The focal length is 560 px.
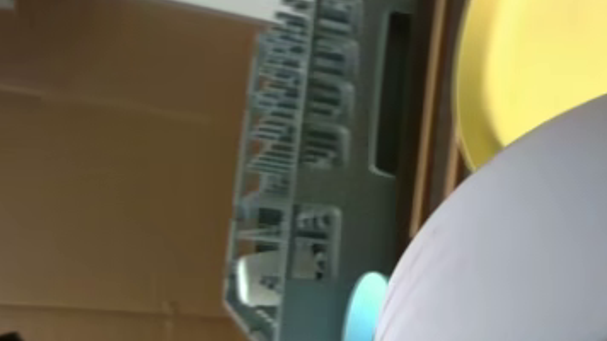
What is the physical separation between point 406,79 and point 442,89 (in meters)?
0.07

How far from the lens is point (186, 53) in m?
1.12

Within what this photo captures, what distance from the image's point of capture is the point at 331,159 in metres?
0.47

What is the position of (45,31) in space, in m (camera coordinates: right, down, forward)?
(-0.467, -0.252, 1.075)

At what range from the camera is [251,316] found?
26.01 inches

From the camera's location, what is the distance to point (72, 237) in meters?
1.05

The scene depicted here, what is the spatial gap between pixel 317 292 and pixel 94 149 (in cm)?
74.7

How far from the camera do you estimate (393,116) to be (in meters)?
0.48

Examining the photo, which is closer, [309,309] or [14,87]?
[309,309]

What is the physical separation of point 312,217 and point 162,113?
709 millimetres

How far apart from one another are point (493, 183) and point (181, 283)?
1059 millimetres

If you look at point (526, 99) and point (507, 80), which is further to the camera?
point (507, 80)

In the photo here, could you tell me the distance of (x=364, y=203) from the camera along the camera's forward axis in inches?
18.47

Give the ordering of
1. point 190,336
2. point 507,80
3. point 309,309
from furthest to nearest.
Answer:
point 190,336
point 309,309
point 507,80

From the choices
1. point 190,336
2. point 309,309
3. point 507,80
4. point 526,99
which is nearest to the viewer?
point 526,99

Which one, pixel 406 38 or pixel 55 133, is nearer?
pixel 406 38

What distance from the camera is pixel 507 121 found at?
0.32 m

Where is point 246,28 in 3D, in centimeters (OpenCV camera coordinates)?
(-11.1, -28.5, 114.6)

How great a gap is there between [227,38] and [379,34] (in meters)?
0.70

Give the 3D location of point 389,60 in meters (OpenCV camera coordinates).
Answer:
(0.077, -0.097, 0.489)

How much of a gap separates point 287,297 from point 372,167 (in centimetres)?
13.0

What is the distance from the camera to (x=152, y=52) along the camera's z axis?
1.11 metres

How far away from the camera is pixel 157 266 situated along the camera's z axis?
1.08 m
